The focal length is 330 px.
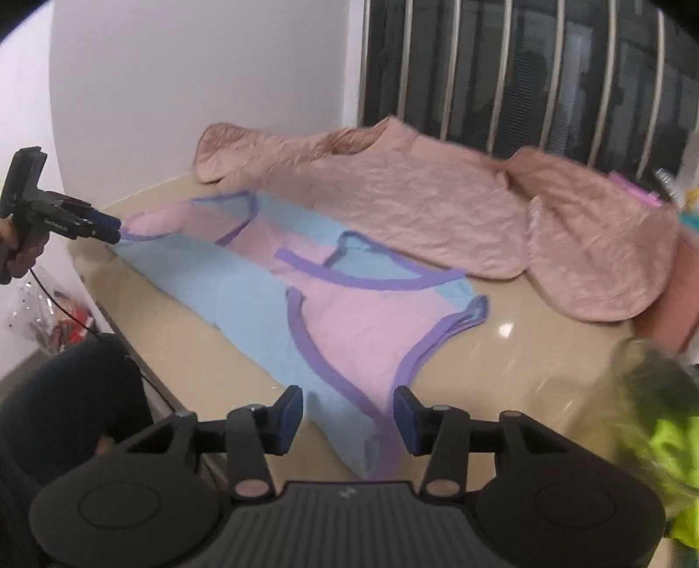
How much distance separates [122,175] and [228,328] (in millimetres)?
556

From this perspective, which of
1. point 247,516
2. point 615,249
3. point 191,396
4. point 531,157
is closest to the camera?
point 247,516

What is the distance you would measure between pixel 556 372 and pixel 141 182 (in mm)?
788

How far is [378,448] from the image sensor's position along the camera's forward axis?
0.180m

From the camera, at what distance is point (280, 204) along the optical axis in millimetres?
430

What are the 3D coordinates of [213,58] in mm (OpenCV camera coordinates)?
(-313, -598, 530)

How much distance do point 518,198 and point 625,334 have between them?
1.299 feet

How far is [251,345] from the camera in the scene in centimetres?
24.0

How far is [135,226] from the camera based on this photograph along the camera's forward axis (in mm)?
417

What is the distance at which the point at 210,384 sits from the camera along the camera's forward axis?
212 millimetres

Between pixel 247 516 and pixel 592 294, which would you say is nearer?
pixel 247 516

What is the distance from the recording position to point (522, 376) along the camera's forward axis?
232 mm

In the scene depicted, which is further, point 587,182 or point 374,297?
point 587,182

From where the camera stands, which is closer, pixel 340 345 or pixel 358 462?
pixel 358 462

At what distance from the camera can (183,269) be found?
0.315 metres

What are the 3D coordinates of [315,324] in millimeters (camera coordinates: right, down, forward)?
(-27, 6, 266)

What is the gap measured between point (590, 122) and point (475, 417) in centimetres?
83.9

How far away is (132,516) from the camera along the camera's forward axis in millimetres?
40

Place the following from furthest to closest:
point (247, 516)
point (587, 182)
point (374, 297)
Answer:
point (587, 182) > point (374, 297) > point (247, 516)

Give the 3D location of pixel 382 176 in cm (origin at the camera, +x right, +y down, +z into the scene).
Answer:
(6.6, -27.3, 59.1)

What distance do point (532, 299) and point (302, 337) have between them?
0.809ft

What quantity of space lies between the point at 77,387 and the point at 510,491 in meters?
0.487

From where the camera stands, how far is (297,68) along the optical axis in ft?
2.400
